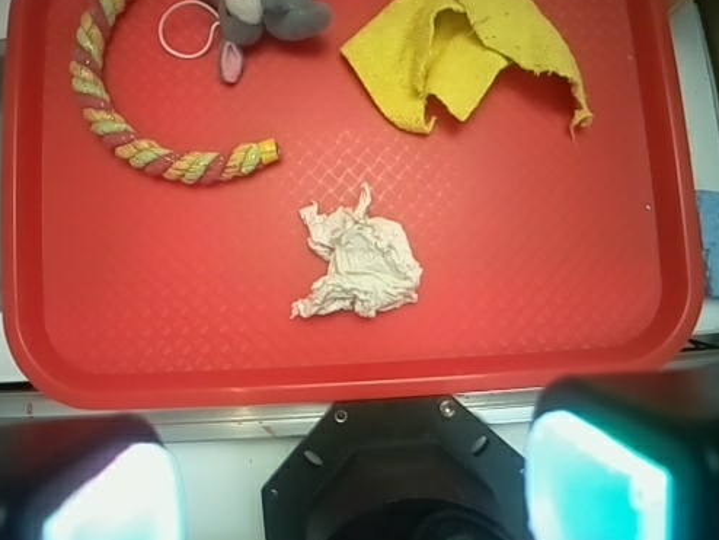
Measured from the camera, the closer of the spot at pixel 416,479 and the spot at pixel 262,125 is the spot at pixel 416,479.
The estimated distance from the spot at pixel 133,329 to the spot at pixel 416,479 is 0.180 m.
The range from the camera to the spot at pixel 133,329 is 0.276 m.
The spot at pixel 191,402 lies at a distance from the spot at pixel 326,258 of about 0.111 m.
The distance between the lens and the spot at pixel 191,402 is 0.266 m.
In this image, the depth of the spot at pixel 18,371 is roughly 0.285 m.
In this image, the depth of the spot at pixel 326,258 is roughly 0.274 m.
